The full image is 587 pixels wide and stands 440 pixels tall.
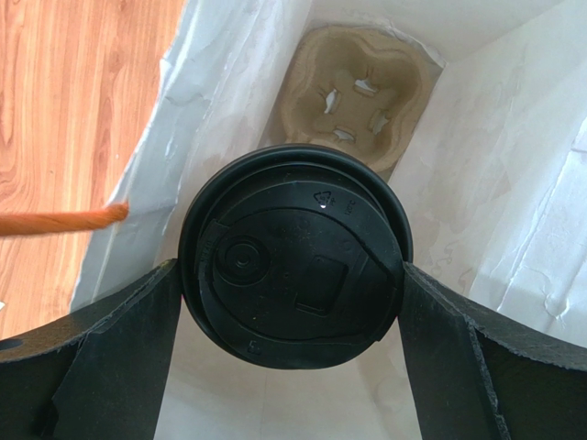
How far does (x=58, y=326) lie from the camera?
0.086 m

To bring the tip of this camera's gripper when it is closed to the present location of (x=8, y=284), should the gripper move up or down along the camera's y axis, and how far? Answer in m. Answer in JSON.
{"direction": "down", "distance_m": 0.043}

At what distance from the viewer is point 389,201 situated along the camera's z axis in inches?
5.46

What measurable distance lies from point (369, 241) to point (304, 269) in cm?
2.4

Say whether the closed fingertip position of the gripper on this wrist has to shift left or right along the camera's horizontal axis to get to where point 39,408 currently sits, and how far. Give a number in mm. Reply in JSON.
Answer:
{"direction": "left", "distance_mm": 40}

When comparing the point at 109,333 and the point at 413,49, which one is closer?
the point at 109,333

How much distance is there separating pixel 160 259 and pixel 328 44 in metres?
0.205

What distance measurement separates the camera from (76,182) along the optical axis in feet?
1.209

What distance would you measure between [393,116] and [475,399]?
9.39 inches

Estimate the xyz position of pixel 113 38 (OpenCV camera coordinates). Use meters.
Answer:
(-0.162, -0.163, 0.354)

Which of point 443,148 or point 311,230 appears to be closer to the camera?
point 311,230

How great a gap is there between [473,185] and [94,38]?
1.130 feet

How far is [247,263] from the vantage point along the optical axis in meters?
0.132

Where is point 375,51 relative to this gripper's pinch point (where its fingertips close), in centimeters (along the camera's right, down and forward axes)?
(5.8, -13.6, 12.4)

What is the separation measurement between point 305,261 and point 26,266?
36.1 centimetres

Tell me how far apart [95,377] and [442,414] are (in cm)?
8.5

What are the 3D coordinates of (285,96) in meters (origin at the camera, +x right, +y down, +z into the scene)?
(-0.006, -0.092, 0.295)

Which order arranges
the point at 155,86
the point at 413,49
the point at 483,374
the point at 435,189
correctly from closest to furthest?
the point at 483,374, the point at 435,189, the point at 413,49, the point at 155,86

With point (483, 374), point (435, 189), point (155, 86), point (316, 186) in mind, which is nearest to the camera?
point (483, 374)

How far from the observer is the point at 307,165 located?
136 millimetres

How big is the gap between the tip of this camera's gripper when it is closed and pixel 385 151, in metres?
0.175

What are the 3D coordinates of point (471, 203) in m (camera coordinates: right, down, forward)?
(0.088, -0.008, 0.194)

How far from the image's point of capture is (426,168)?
25.6 cm

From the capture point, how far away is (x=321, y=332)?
0.138m

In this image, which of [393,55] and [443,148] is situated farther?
[393,55]

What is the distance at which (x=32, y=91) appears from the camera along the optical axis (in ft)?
1.187

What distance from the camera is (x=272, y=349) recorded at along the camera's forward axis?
0.138 m
